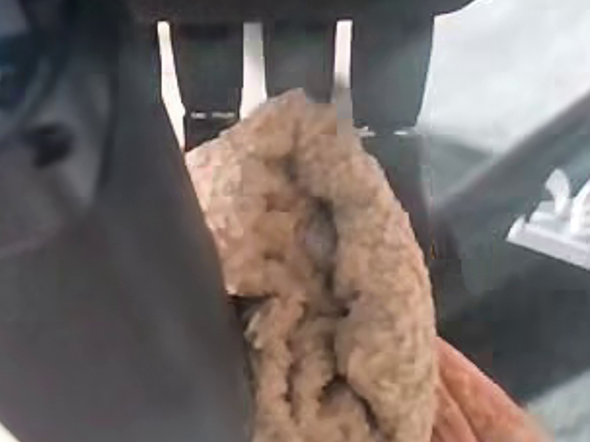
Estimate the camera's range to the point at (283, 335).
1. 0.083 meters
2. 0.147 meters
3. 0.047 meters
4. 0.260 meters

1

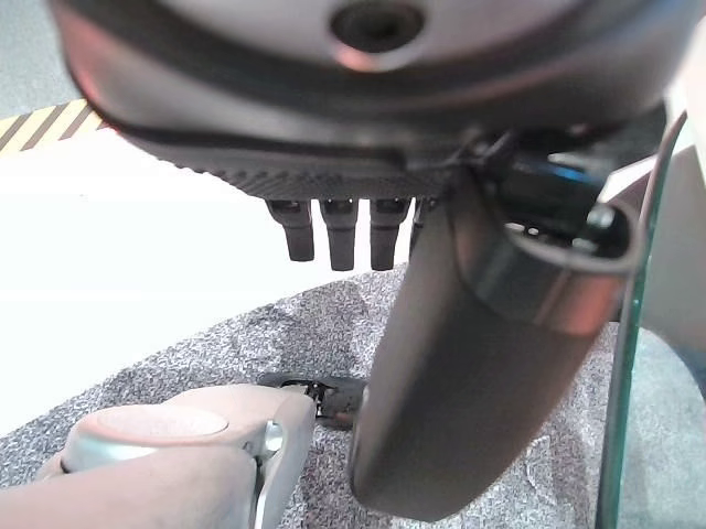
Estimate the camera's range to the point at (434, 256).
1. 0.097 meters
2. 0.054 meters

2

